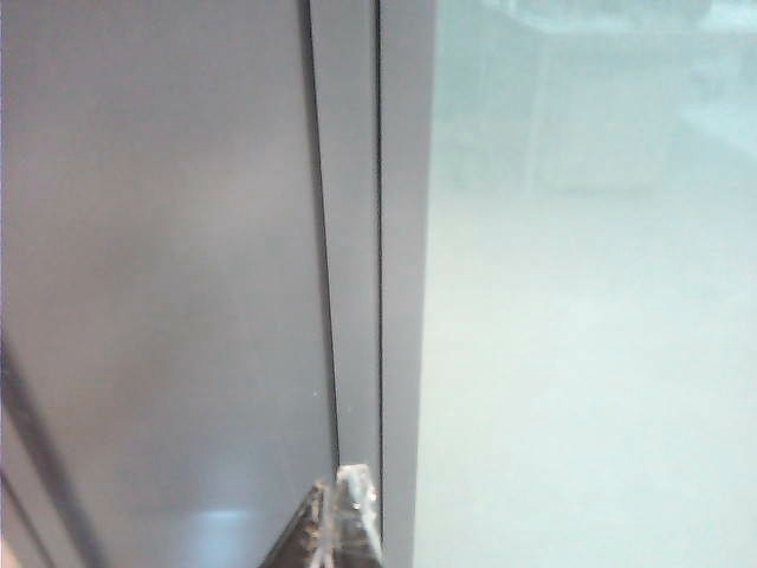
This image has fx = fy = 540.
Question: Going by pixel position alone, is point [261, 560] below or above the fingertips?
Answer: below

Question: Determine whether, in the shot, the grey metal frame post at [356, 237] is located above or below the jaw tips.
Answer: above

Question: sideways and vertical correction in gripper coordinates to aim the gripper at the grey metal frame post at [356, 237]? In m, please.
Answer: left by 0.010 metres, down by 0.045 metres

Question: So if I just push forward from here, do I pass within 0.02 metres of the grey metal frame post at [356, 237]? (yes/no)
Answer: no

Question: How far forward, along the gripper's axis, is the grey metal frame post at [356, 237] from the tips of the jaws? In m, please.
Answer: about 0.189 metres

